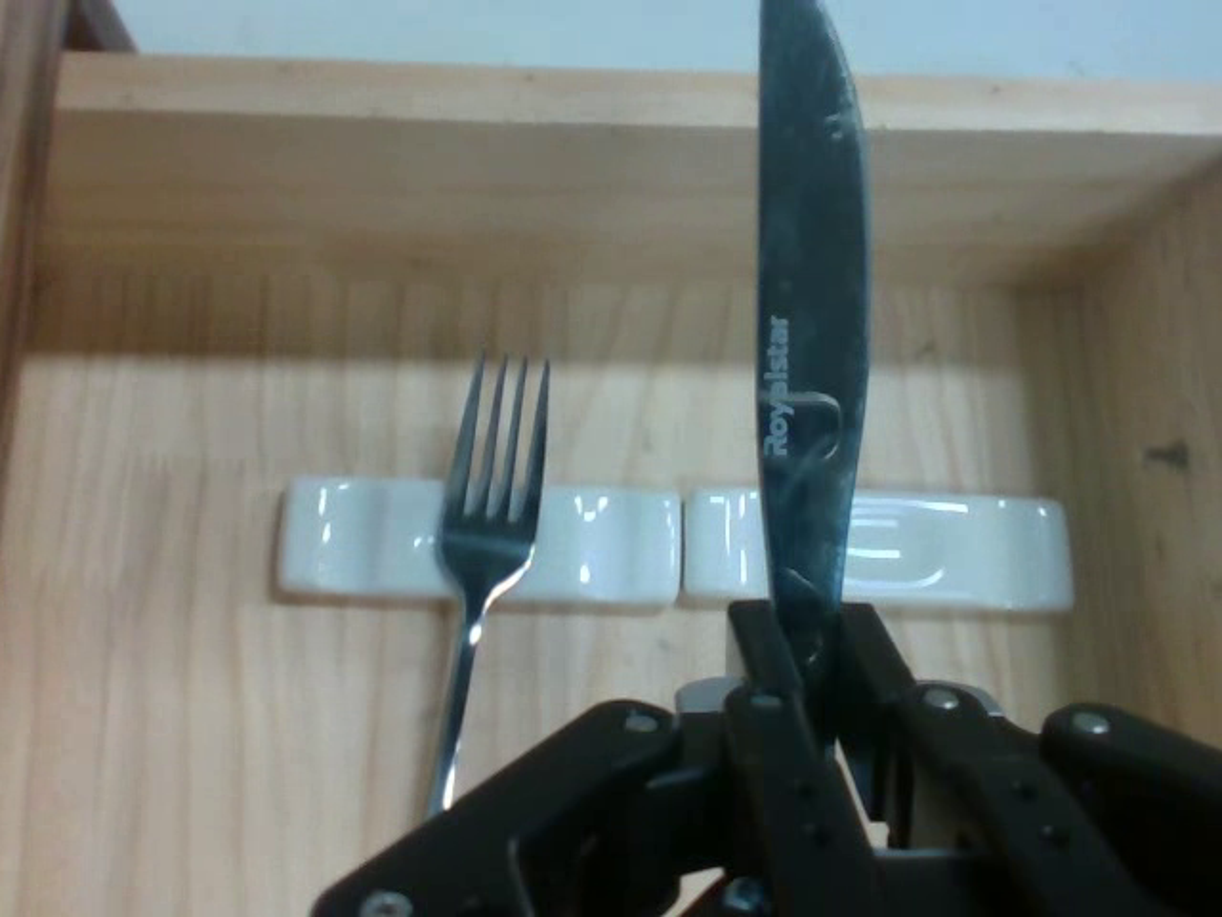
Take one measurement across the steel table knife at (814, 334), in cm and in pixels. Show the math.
Real size: about 1.6 cm
Edges: (759, 334), (867, 334)
Size in pixels = 867 - 759 = 108 px
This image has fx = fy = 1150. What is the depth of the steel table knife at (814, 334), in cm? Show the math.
Depth = focal length * real size / size in pixels = 1150 * 1.6 / 108 = 17.0 cm
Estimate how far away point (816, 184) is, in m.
0.17
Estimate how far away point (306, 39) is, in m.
0.40
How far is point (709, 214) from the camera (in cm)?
33.4
